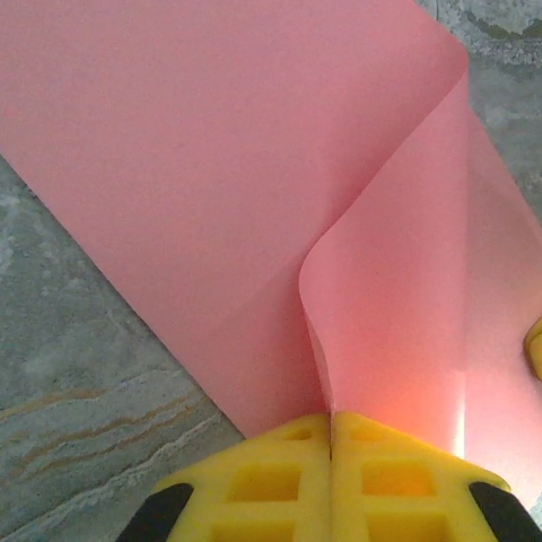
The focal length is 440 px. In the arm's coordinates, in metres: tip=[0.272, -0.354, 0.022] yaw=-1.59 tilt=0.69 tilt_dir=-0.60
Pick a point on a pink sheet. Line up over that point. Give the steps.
Pink sheet: pixel (197, 138)
Going straight down, the gripper lands at: (319, 433)
Gap right in the image: about -0.028 m
Gap up in the image: about 0.061 m
Image right, in the arm's axes = (cos(yaw), sin(yaw)) = (cos(-1.59), sin(-1.59)) = (-0.019, -1.000)
Image up, in the arm's axes = (-sin(yaw), cos(yaw)) = (1.000, -0.019)
Move = gap right * image right + gap up * image up = -0.028 * (-0.019, -1.000) + 0.061 * (1.000, -0.019) = (0.062, 0.027) m
Goal = tip + move = (0.272, -0.354) + (0.062, 0.027) = (0.334, -0.327) m
Length of the move = sqrt(0.062^2 + 0.027^2) = 0.068 m
Lined up already (within 0.02 m)? 0.068 >= 0.02, so no
